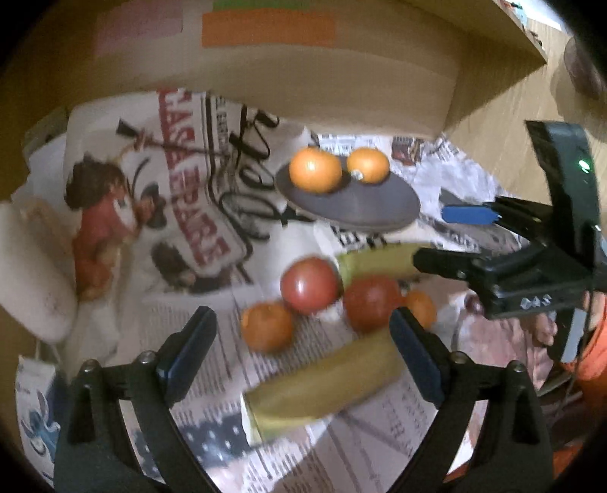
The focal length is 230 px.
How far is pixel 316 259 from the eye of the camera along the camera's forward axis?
175mm

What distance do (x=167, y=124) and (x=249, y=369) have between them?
248 millimetres

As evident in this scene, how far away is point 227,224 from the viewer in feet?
0.816

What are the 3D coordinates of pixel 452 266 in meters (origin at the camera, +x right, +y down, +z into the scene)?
(0.093, 0.014, 0.124)

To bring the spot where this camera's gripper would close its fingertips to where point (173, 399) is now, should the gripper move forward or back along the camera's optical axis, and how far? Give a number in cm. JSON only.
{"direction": "back", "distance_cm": 7.2}

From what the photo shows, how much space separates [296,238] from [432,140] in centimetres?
46.1

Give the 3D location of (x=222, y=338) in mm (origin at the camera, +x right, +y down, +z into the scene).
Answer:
(-61, 71, 159)

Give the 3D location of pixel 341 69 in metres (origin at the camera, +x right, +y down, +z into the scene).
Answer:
(0.064, -0.296, 0.309)

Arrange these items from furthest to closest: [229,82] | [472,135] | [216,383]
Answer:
1. [472,135]
2. [229,82]
3. [216,383]

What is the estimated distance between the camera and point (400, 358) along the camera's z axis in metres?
0.132

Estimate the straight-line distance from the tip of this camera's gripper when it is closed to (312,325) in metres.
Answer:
0.056

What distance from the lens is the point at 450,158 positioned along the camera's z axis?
444 mm

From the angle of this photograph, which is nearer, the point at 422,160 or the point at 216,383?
the point at 216,383

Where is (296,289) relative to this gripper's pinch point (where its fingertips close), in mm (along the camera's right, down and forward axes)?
(-5, -3, 33)

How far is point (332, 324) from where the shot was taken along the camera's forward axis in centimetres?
17.9

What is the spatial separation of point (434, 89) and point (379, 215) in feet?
1.206

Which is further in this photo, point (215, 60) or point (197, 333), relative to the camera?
point (215, 60)

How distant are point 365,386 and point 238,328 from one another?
103mm

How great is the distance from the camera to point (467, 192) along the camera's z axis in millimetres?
368

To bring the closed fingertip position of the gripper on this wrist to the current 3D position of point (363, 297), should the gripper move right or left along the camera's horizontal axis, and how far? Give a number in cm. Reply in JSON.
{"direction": "right", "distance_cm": 4.2}

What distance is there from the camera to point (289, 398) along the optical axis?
0.349 feet

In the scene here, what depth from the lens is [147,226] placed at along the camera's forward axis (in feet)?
0.749

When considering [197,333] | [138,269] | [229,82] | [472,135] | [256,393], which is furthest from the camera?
[472,135]

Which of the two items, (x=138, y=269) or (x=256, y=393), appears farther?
(x=138, y=269)

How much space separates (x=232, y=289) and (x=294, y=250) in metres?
0.074

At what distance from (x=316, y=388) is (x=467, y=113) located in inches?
22.38

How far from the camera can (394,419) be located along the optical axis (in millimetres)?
118
